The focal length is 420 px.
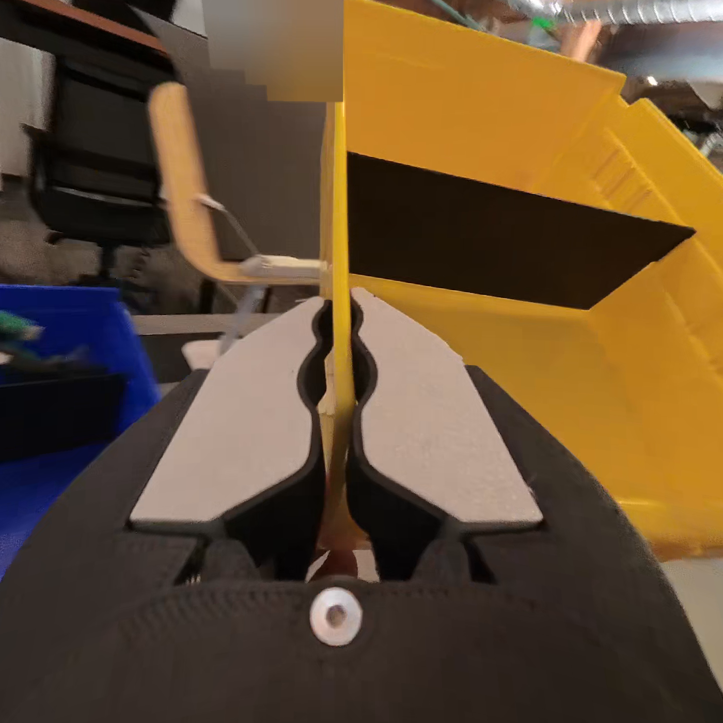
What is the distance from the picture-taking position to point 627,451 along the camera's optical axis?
233 millimetres

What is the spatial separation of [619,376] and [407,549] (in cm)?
23.3

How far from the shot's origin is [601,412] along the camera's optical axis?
242 millimetres

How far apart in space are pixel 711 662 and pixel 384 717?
1.641 feet

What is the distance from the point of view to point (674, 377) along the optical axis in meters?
0.23

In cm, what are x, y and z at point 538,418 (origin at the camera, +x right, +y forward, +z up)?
(9.2, 22.9, -2.8)

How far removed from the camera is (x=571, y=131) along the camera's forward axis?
0.30m

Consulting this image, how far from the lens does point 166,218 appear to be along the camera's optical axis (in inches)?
69.49

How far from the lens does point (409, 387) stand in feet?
0.29

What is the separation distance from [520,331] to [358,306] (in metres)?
0.17

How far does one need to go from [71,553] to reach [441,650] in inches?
2.01

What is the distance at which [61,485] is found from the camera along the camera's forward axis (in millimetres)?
332

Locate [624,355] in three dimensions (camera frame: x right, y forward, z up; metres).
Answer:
(0.153, 0.255, 0.006)

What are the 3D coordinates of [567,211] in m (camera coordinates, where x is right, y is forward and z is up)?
(0.102, 0.209, 0.077)

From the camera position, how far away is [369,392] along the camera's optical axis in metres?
0.09

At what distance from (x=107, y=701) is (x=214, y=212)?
0.43m

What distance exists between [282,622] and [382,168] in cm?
17.9

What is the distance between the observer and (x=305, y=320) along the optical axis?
0.355 feet
